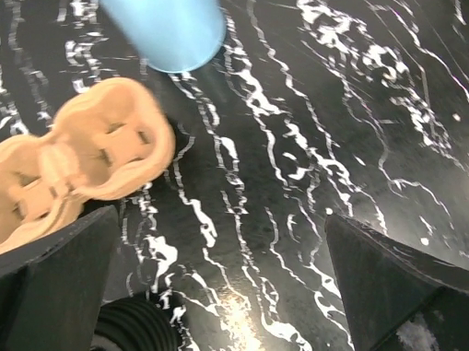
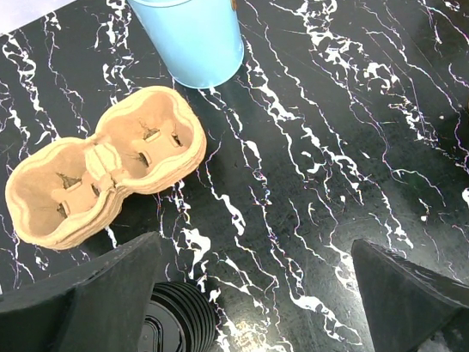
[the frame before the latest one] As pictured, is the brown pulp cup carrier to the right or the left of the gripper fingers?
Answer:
Left
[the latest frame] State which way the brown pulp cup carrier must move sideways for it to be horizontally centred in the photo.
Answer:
Right
